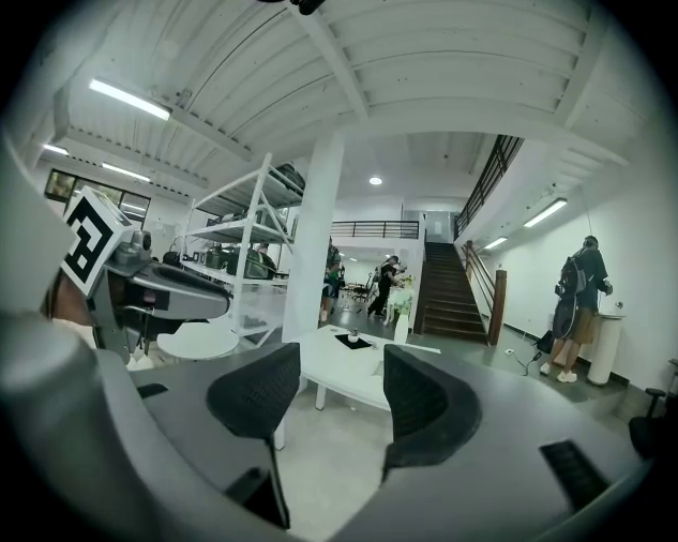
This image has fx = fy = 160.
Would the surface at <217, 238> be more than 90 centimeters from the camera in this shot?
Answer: yes
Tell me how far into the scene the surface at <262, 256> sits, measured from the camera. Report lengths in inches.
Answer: 51.1 inches
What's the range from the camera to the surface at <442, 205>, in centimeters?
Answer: 556.5 centimeters
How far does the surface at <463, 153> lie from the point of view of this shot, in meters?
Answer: 3.399 meters
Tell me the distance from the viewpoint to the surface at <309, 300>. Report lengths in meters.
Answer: 1.428 meters
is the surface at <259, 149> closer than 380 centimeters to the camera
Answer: yes
